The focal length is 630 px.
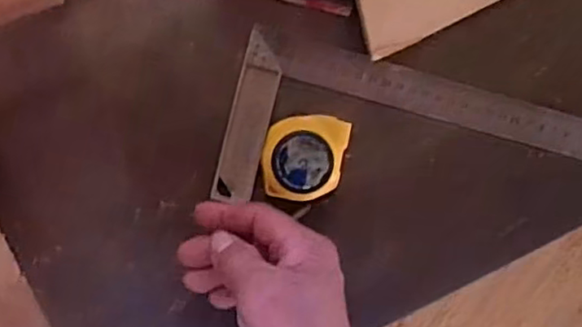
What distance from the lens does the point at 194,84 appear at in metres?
0.435

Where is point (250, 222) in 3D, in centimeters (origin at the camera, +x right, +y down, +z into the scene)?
(-2.5, 3.6, 38.5)

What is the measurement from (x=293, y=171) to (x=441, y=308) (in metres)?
0.949

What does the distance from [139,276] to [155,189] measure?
6.3cm

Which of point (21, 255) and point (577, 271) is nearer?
point (21, 255)

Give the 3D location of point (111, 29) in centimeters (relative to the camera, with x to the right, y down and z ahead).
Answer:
(-12.0, -8.9, 43.0)

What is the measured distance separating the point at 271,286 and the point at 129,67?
0.189 metres

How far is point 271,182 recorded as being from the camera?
0.416 meters

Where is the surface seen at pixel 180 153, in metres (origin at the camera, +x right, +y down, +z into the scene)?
(-0.076, -0.007, 0.438)

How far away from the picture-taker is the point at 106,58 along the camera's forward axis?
430mm

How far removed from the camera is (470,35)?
45.5 centimetres

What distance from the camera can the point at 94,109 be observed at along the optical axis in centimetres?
43.3

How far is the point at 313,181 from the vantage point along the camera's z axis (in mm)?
418

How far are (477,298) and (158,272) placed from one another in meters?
0.964

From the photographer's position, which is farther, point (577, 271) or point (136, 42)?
point (577, 271)

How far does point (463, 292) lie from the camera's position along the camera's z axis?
1.266 meters

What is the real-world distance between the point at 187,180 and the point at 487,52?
9.11 inches

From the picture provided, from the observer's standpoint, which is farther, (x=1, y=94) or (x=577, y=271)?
(x=577, y=271)

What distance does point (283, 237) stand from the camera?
1.224 ft

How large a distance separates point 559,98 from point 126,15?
312 mm

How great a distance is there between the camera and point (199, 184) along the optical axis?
43.9 centimetres
